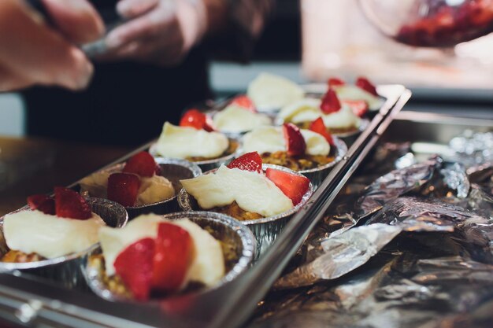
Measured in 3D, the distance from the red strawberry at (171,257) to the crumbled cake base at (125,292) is 2.7 cm.
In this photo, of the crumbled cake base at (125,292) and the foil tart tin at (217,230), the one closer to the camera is the crumbled cake base.
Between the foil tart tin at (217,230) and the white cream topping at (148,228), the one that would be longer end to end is the foil tart tin.
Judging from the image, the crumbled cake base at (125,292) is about 6.3 cm long.
